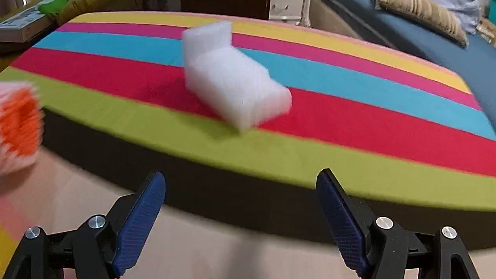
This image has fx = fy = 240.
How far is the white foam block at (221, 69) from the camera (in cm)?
20.6
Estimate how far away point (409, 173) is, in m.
0.17
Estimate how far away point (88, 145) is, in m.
0.18
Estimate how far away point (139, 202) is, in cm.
8.6
